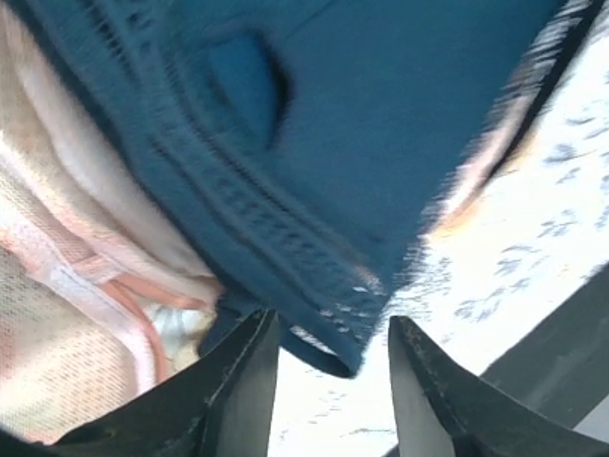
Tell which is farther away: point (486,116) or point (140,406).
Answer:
point (486,116)
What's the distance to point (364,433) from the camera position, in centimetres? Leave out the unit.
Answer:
26.5
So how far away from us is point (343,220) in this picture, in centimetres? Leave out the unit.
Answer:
16.2
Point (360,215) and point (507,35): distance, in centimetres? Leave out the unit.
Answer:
6.5
